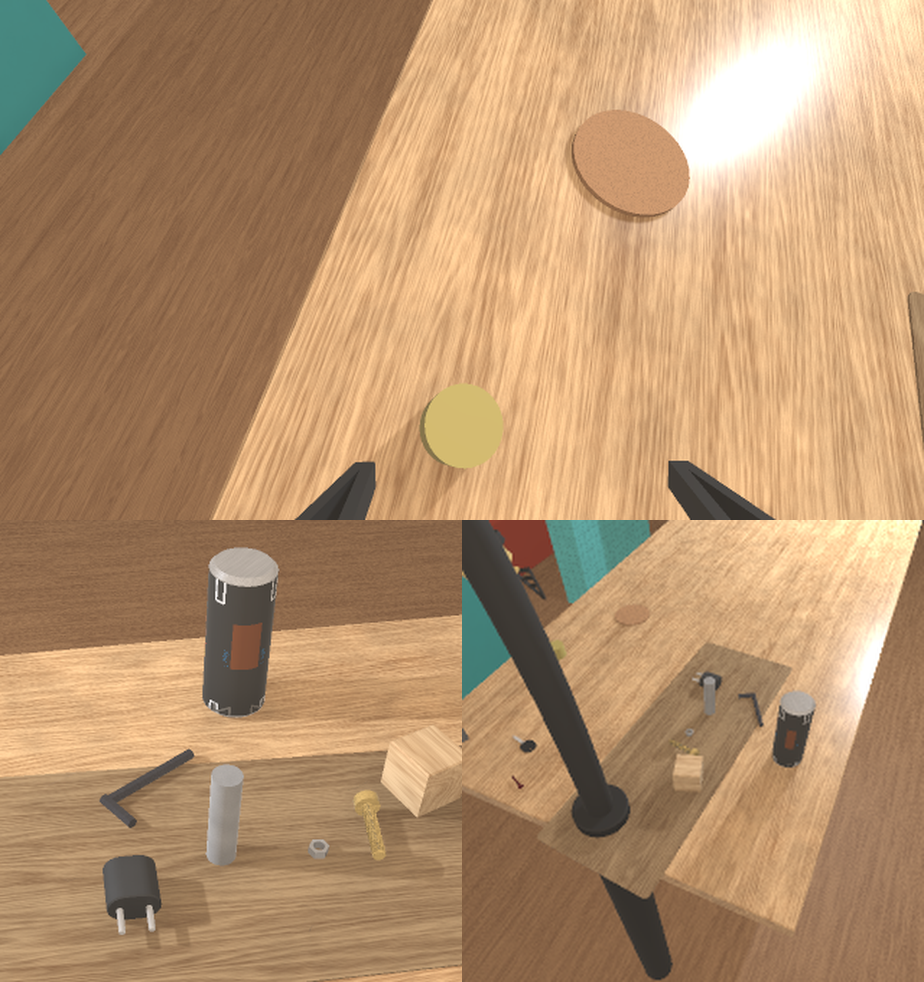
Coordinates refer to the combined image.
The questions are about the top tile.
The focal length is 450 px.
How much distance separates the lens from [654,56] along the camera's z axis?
366 mm

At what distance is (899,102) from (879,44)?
7.2 cm

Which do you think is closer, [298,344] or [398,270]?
[298,344]

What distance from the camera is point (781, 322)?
11.42 inches

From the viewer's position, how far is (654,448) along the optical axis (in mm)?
245

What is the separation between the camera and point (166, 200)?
1191 millimetres

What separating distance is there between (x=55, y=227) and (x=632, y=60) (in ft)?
4.490

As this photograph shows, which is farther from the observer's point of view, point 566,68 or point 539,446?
point 566,68

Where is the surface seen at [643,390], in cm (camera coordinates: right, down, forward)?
(10.3, 7.4, 25.7)

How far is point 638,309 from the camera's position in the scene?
276mm

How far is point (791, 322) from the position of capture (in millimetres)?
291

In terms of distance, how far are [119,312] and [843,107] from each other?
1347mm

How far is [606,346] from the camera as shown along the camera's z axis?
26.3 cm

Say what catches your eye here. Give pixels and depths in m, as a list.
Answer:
- cylinder (461,425): 0.207 m
- coaster (630,163): 0.313 m

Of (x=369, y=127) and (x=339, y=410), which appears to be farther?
(x=369, y=127)

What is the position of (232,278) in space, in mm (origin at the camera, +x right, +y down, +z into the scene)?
(-579, 46, 1144)

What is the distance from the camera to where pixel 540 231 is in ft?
0.936

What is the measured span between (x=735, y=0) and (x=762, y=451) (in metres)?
0.389
